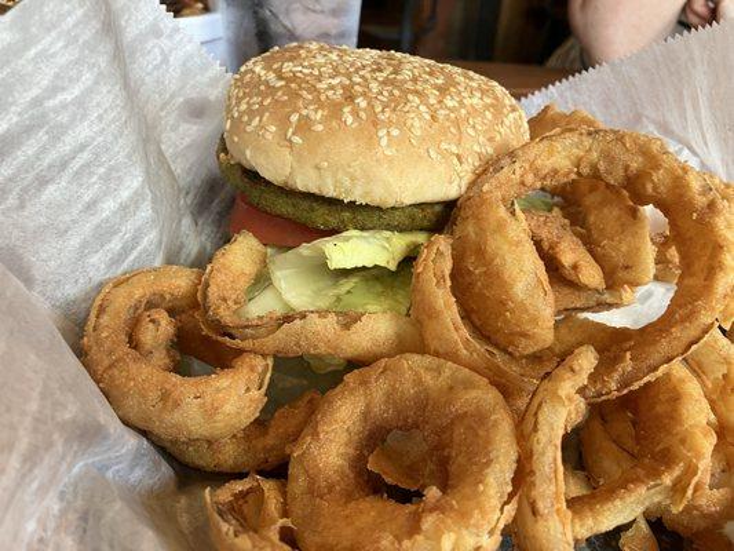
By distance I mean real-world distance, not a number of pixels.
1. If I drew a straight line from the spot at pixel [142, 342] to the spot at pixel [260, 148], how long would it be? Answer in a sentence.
distance from the spot at pixel [142, 342] to the spot at pixel [260, 148] is roughly 8.3 centimeters
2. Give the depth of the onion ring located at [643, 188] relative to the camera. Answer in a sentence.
The onion ring located at [643, 188] is at a depth of 40.3 centimeters.
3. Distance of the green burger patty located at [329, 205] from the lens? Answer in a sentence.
Looking through the camera, the green burger patty located at [329, 205] is about 42.1 centimeters away.
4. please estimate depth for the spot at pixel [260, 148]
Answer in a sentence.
The estimated depth of the spot at pixel [260, 148] from the camera is 42.2 centimeters.
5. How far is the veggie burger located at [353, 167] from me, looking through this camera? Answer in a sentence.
The distance from the camera to the veggie burger located at [353, 167] comes out to 41.2 centimeters.
